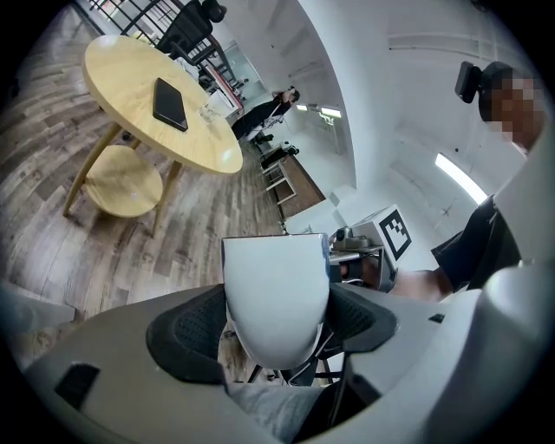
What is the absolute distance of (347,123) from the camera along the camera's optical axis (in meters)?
1.83

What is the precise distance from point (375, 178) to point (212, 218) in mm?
3688

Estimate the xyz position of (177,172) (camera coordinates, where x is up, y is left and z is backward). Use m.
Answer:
(0.188, 0.389, -0.406)

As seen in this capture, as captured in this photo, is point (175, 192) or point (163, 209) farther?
point (175, 192)

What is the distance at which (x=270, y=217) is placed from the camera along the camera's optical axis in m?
3.17

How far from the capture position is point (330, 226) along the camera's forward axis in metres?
3.00

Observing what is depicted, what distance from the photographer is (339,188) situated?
3.26m

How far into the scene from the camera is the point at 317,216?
327.9 cm

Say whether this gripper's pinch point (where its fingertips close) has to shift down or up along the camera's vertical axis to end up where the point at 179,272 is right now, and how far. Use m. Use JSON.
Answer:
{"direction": "down", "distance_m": 0.283}

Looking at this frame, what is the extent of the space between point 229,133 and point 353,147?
2.58 m

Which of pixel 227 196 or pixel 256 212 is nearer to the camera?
pixel 227 196

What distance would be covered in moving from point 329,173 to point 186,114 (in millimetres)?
4314

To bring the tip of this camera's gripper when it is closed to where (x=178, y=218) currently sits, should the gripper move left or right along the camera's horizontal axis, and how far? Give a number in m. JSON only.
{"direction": "left", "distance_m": 0.790}

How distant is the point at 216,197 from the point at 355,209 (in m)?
2.91

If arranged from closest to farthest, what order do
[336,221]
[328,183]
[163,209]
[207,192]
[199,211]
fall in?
[163,209] < [199,211] < [207,192] < [336,221] < [328,183]

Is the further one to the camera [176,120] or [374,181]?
[374,181]

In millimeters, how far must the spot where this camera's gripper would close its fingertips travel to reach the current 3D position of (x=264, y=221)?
2569

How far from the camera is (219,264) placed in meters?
1.06

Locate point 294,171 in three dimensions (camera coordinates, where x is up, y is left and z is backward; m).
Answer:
(1.867, -0.547, -4.659)

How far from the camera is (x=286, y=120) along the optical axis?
485.9 centimetres

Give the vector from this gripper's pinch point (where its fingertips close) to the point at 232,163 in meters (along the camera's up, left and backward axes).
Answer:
(0.232, 0.152, -0.259)

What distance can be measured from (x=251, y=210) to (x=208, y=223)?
1.17 metres

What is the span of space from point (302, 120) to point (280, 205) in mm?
4204

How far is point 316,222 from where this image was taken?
10.592ft

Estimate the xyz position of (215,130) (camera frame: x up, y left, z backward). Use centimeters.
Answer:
(29.1, 20.5, -34.4)

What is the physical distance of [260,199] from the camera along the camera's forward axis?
3085mm

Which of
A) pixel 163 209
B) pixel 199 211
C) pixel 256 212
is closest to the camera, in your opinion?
pixel 163 209
